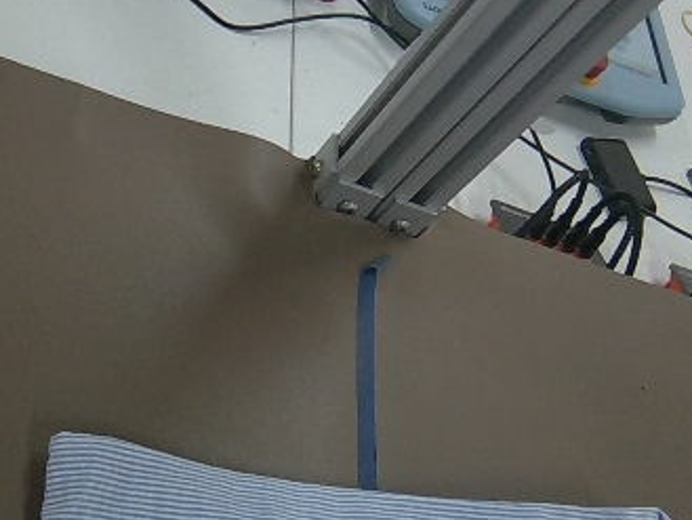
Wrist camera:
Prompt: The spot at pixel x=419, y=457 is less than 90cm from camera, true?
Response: yes

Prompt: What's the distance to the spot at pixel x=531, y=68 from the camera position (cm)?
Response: 43.9cm or so.

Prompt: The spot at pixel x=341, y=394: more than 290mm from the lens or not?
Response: yes

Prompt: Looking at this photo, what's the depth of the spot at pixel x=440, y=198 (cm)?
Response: 51.4cm.

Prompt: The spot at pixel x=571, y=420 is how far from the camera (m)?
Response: Close to 0.533m.

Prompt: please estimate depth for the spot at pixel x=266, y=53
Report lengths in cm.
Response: Its depth is about 72.3cm.

